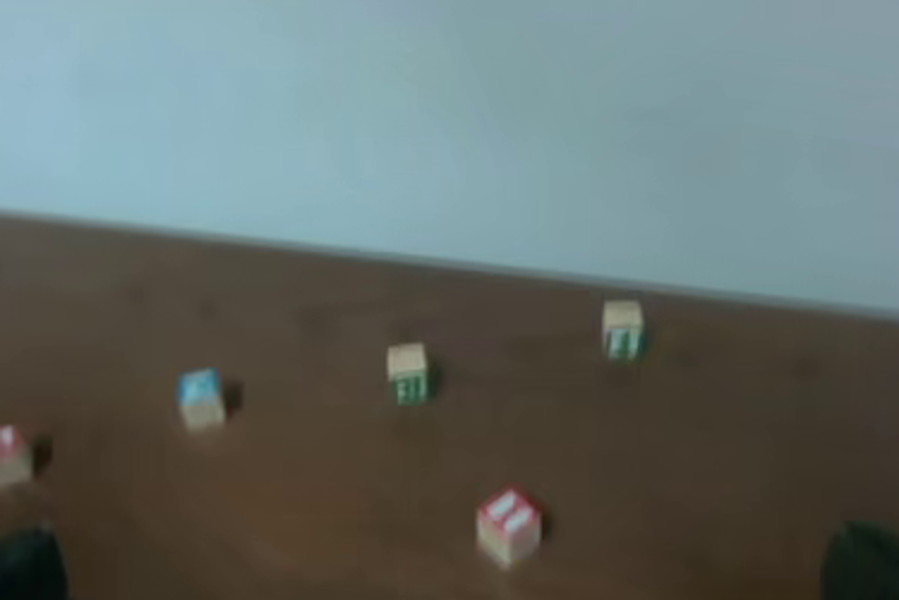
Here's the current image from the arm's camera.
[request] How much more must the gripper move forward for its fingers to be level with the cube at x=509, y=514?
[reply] ~32.2 cm.
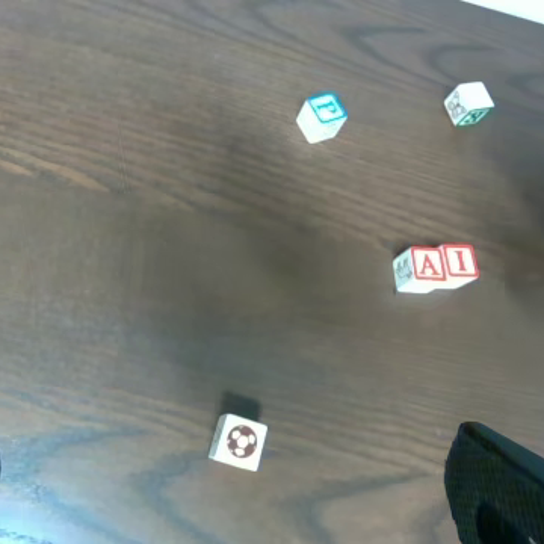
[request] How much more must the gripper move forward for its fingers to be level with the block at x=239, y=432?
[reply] ~18.0 cm.
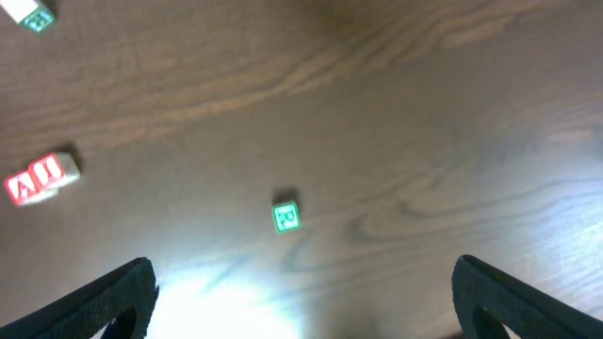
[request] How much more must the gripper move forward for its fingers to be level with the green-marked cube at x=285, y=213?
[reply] ~23.9 cm.
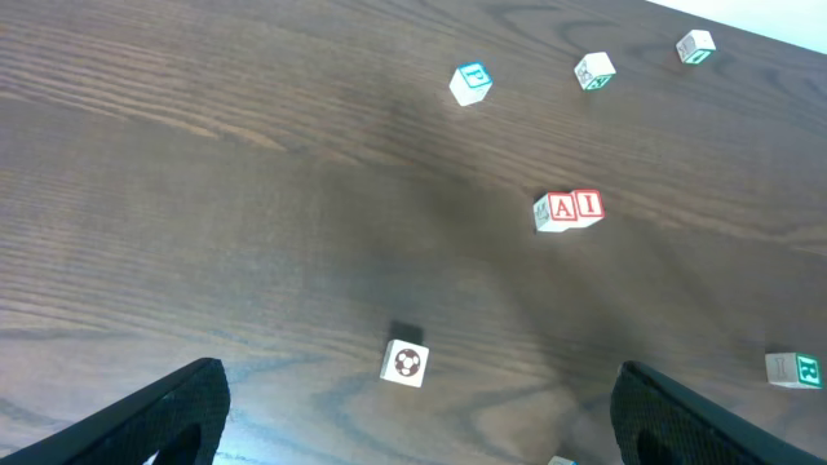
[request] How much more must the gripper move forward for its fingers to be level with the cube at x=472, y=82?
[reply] ~38.8 cm.
